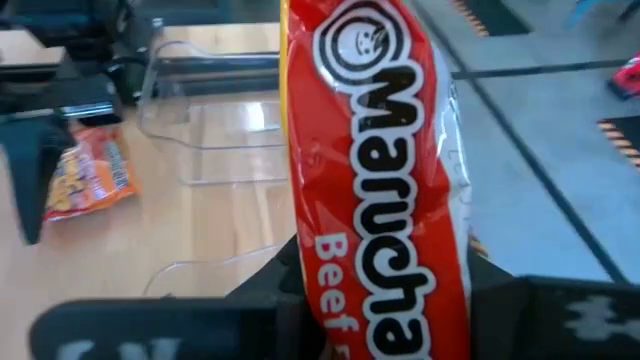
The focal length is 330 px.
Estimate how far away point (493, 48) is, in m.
2.284
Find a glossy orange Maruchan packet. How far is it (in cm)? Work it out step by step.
Pixel: (381, 181)
Endpoints: (294, 190), (465, 168)
Size in the image = √((465 - 294)² + (190 - 168)²) = 172 px
Actual size ≈ 3.3 cm
Depth = focal length × actual size / size in the image = 330 × 3.3 / 172 = 6.3 cm
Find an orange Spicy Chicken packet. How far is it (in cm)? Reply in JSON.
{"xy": [94, 179], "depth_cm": 36.9}
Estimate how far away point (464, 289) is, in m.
0.061
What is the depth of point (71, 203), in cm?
35.7
